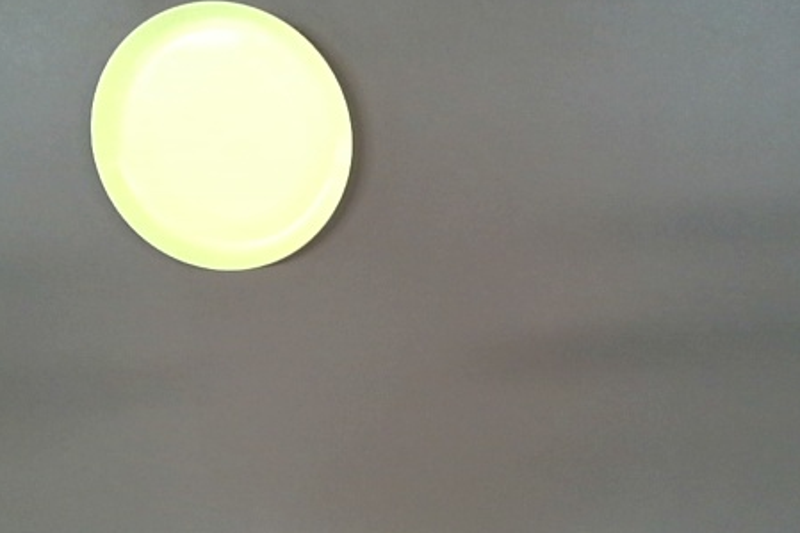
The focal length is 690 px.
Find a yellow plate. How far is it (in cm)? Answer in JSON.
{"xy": [218, 116], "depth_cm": 49.3}
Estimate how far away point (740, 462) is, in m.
0.579
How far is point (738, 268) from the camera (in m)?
0.526
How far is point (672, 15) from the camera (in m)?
0.471
